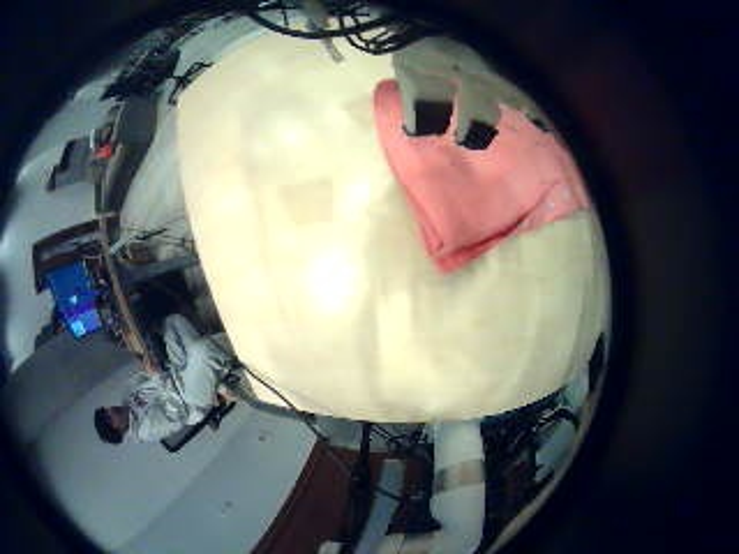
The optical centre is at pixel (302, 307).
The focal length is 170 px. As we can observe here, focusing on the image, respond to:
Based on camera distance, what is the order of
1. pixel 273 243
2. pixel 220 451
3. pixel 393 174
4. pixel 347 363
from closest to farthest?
pixel 393 174
pixel 273 243
pixel 347 363
pixel 220 451

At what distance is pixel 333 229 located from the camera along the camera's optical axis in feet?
0.57

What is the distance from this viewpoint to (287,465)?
1.11m

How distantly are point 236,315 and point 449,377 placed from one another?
33.9 centimetres

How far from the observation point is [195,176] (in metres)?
0.21

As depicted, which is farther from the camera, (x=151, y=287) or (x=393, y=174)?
(x=151, y=287)

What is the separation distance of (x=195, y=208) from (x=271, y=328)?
0.804 ft

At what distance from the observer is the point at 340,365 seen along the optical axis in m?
0.24

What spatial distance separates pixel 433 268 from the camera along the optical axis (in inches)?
5.71

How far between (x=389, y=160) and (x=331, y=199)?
0.07 metres

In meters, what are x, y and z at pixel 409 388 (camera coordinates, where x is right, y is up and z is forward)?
(0.152, -0.116, 0.205)

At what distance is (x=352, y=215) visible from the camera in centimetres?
16.0

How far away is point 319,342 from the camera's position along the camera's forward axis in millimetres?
238

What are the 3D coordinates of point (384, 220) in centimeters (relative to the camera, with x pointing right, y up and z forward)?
(8.1, 8.5, 14.8)

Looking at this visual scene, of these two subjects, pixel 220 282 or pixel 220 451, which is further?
pixel 220 451

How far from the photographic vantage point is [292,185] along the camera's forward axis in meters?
0.17

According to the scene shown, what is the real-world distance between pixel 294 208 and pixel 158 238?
7.762ft

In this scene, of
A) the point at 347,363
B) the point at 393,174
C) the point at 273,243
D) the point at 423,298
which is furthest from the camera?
the point at 347,363

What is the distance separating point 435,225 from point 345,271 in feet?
0.33

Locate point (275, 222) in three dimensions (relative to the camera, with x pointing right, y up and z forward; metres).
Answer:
(-0.032, 0.103, 0.196)

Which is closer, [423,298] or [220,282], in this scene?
[423,298]

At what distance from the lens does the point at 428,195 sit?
0.11 meters

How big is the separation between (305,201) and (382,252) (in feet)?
0.32
